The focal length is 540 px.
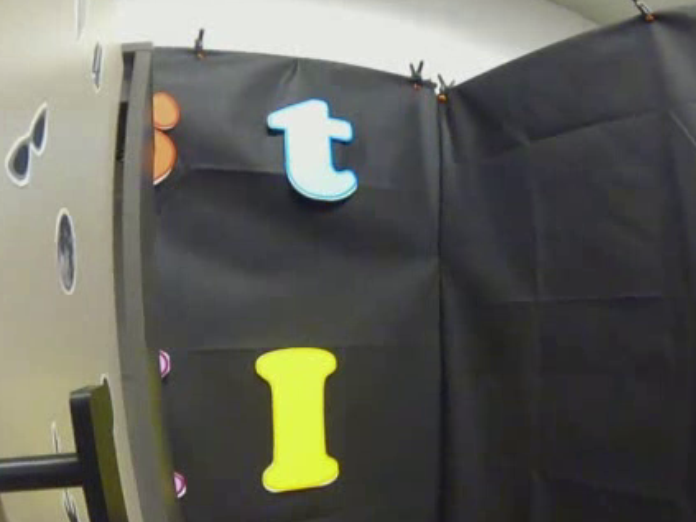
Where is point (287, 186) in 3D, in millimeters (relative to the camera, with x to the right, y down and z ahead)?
(-125, -183, 1128)

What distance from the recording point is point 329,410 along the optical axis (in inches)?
42.02

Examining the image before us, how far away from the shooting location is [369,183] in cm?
121.0

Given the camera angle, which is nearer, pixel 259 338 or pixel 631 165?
pixel 631 165

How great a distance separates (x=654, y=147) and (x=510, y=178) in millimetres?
354

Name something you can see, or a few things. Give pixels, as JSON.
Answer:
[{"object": "dark bar handle", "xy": [68, 471]}]

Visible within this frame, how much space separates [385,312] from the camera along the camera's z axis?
3.805 feet

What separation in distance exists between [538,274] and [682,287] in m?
0.309

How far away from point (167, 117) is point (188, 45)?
255mm

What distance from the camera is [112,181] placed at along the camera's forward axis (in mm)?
435

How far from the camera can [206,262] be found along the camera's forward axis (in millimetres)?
1029

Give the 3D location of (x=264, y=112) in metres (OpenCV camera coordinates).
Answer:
(-0.178, -0.382, 1.145)

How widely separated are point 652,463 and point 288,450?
27.47 inches

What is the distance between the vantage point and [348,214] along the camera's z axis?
3.845 ft

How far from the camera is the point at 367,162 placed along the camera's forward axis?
1221 millimetres

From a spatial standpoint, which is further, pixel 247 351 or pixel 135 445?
pixel 247 351

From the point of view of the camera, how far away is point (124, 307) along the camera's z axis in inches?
16.59

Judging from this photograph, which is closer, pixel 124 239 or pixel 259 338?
pixel 124 239
